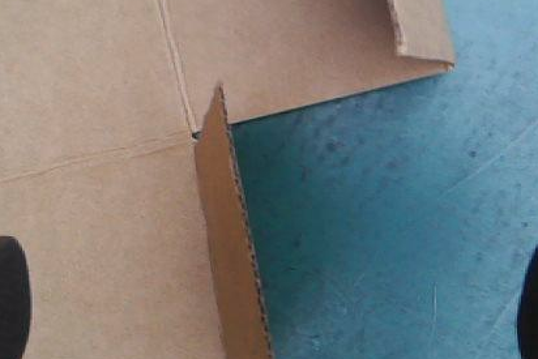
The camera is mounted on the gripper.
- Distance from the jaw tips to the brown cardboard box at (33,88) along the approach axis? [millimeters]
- I'd say 152 mm.
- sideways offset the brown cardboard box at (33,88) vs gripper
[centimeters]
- About 9.9 cm to the left.
